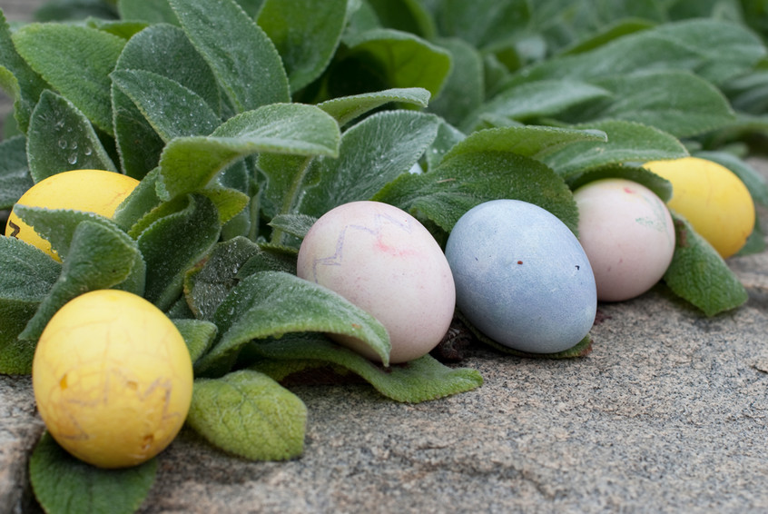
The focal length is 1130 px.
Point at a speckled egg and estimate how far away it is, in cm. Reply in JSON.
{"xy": [382, 274], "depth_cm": 33.9}
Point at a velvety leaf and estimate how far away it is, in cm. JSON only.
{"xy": [378, 376], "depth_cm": 34.4}
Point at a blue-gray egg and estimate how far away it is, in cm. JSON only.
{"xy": [522, 276], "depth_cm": 36.0}
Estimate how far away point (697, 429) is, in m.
0.345
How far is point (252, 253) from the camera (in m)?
0.365
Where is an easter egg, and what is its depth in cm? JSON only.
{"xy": [112, 379], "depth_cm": 29.4}
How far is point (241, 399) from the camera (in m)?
0.319
